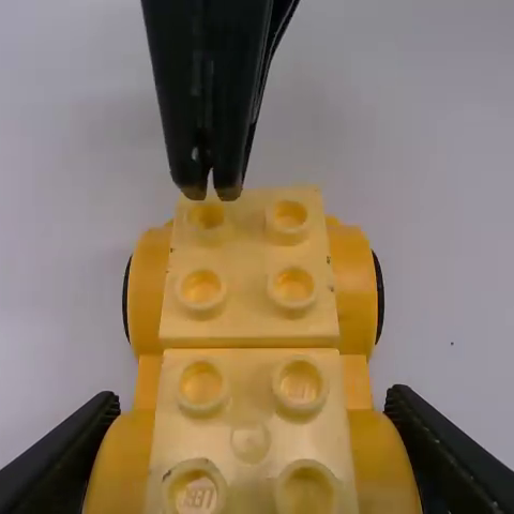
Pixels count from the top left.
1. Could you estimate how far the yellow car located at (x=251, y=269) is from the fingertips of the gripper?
Roughly 3.6 cm.
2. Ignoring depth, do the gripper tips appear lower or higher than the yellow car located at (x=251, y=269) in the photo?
Lower.
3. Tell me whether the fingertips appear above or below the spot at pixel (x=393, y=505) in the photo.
Above.
